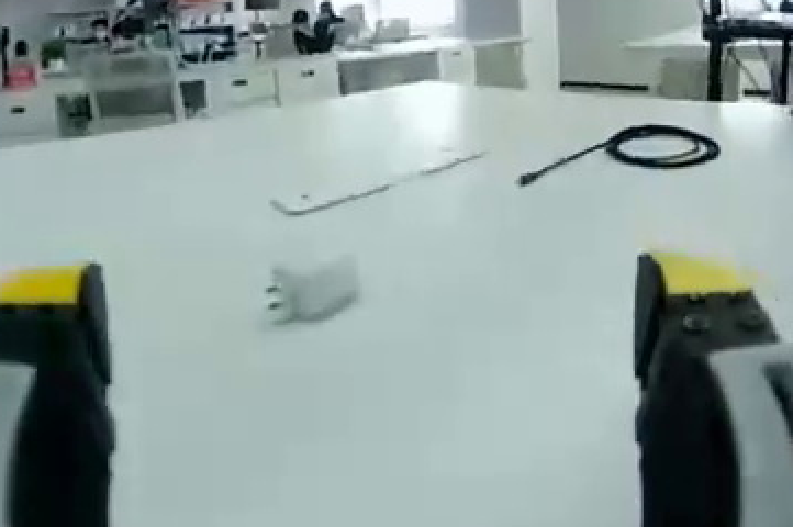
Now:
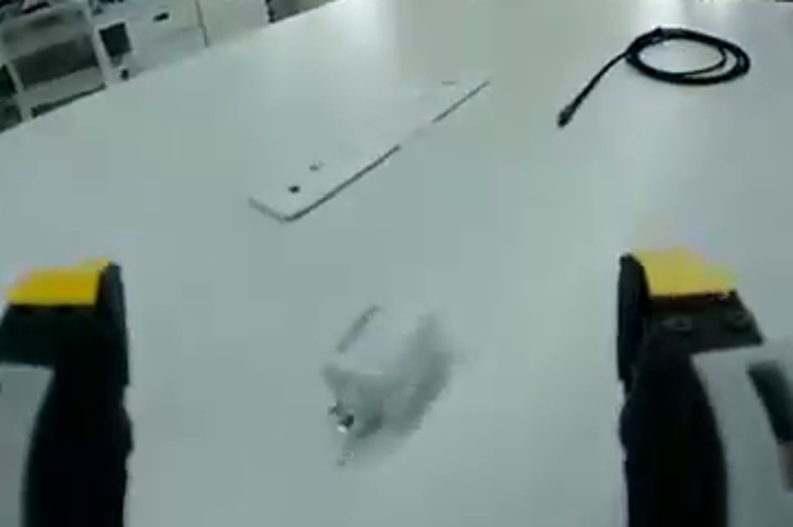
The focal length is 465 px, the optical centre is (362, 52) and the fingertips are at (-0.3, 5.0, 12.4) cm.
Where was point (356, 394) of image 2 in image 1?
[285, 281]
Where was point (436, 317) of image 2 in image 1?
[356, 263]
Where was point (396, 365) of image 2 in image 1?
[316, 271]
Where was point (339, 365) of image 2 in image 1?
[281, 264]
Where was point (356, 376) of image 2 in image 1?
[287, 273]
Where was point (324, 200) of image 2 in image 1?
[324, 207]
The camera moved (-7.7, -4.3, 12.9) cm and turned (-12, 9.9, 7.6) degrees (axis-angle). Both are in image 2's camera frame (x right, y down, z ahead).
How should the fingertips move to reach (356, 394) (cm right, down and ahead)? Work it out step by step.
Match in image 1: (285, 281)
Lens distortion: too large to triangulate
Depth by eye: about 15.1 cm
Right of the camera: about -0.2 cm
Down from the camera: about 13.9 cm
From the fingertips = (right, down, depth) - fingertips = (-0.2, 13.9, 15.1) - (-0.3, 5.0, 12.4) = (0.1, 8.9, 2.7) cm
Between the fingers? no
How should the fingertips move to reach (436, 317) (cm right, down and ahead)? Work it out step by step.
Match in image 1: (356, 263)
Lens distortion: too large to triangulate
Depth by eye: about 21.4 cm
Right of the camera: about 3.9 cm
Down from the camera: about 13.9 cm
From the fingertips = (right, down, depth) - fingertips = (3.9, 13.9, 21.4) - (-0.3, 5.0, 12.4) = (4.2, 8.9, 9.0) cm
Between the fingers? no
